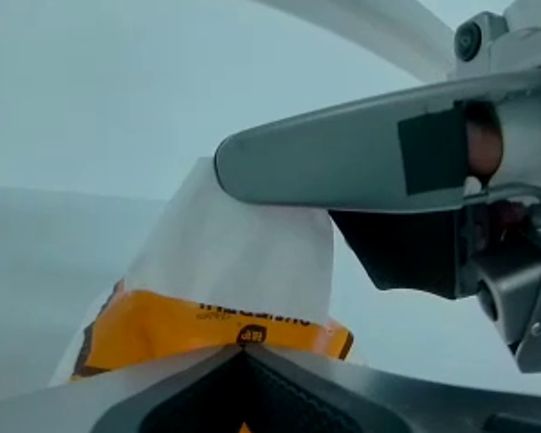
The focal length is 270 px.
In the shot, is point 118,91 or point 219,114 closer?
point 118,91

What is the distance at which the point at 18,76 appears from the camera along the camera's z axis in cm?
43.1

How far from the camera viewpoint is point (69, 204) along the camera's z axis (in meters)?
0.482

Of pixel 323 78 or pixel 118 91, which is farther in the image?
pixel 323 78

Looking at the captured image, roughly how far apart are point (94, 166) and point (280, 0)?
68.4 centimetres

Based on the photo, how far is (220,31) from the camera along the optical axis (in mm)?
618

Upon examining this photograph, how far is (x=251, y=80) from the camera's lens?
2.270ft

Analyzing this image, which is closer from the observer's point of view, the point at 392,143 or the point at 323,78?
the point at 392,143

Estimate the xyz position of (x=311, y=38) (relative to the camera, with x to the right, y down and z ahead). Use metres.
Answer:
(0.131, -0.533, 0.735)

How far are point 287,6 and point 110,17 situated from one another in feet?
1.587

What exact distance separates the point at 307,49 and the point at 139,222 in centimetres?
67.6

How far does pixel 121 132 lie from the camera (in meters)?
0.582

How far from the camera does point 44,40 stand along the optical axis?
0.436m

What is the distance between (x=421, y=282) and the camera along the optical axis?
11.7 centimetres

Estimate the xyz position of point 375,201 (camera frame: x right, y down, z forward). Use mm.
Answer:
(28, -4, 71)

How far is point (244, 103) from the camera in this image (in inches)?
27.61

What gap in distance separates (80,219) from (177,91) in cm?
38.7
